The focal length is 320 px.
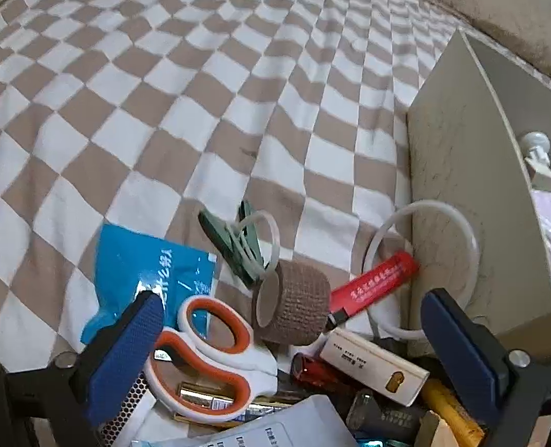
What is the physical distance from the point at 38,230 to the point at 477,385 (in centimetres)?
20.7

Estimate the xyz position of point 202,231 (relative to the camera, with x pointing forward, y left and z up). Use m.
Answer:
(0.181, 0.043, -0.005)

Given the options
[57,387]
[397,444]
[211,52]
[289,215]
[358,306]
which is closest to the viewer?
[57,387]

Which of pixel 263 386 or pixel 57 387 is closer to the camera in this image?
pixel 57 387

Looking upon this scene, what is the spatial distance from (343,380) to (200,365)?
0.072 m

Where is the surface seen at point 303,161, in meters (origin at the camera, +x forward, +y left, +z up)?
(0.233, -0.021, 0.046)

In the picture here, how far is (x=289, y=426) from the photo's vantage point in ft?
0.392

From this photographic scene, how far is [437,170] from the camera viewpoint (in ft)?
0.685

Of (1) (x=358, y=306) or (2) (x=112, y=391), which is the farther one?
(1) (x=358, y=306)

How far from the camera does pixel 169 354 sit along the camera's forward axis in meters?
0.136

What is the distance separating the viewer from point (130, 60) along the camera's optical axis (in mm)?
229

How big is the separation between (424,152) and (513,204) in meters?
0.131

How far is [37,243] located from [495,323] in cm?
23.5

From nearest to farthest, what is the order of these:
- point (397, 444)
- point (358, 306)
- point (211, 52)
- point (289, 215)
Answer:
1. point (397, 444)
2. point (358, 306)
3. point (289, 215)
4. point (211, 52)

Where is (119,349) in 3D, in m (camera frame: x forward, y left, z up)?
(0.076, 0.044, -0.036)

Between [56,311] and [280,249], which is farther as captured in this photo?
[280,249]

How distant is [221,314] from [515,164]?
0.547 feet

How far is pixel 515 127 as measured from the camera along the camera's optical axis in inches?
10.65

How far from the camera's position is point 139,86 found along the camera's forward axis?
0.219 m

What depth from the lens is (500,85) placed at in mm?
240

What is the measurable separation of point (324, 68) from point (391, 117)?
0.087 m

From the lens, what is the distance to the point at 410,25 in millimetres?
418

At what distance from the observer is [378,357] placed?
0.138m
